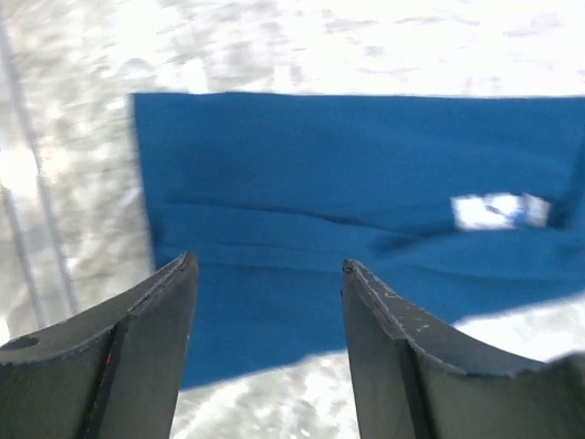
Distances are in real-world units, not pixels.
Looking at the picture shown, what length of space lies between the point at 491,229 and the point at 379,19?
0.209 meters

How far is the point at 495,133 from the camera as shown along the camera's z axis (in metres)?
0.393

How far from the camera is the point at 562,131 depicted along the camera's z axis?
0.438 metres

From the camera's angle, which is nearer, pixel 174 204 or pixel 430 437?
pixel 430 437

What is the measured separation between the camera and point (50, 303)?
0.249 metres

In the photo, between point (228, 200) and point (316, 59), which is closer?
point (228, 200)

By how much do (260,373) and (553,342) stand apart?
1.119 feet

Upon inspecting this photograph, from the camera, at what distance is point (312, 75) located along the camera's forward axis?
313 millimetres

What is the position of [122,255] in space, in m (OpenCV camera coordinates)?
(-0.105, 0.023, 0.265)

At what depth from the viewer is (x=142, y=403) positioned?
0.314 ft

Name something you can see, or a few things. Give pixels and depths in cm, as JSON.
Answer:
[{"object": "t-shirt", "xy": [375, 191], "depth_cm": 33.8}]

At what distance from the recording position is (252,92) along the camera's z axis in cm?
29.1

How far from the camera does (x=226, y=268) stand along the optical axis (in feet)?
0.965

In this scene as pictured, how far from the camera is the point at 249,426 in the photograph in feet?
1.030

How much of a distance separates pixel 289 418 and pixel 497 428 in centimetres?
30.9

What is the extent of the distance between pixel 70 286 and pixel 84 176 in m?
0.066

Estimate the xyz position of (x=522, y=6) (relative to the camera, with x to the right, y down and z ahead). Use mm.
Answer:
(216, -200, 404)

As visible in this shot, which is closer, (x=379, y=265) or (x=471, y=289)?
(x=379, y=265)
